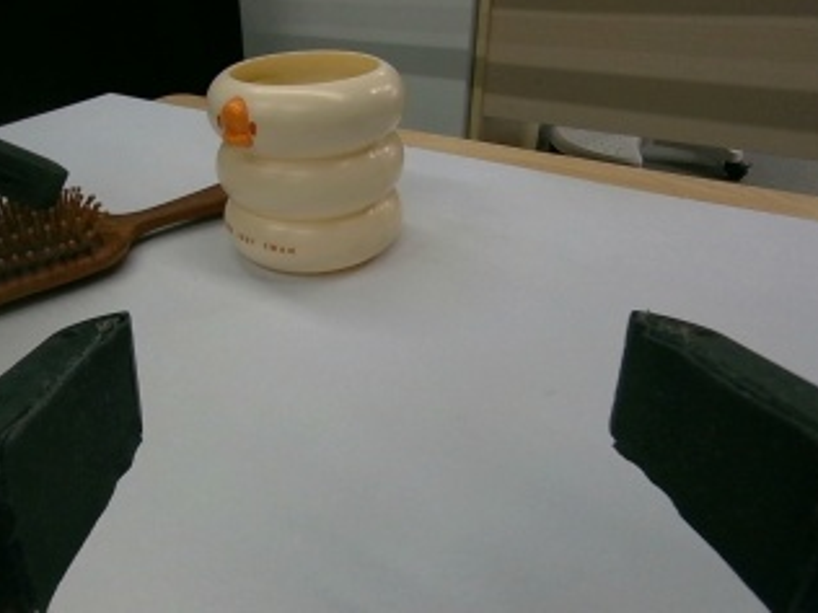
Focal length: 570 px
Which has less clearance from the photo's top edge, the hairbrush seen at 1,257 or the cup seen at 306,159?
1) the hairbrush 2) the cup
2) the cup
If the arm picks up objects in order from the right of the image to the left, which does it grab first, the cup seen at 306,159 or the hairbrush seen at 1,257?
1) the hairbrush 2) the cup
2) the cup
If the robot visits the cup seen at 306,159 first and then the hairbrush seen at 1,257, which way does it travel between them, right or left?
1) right 2) left
2) left
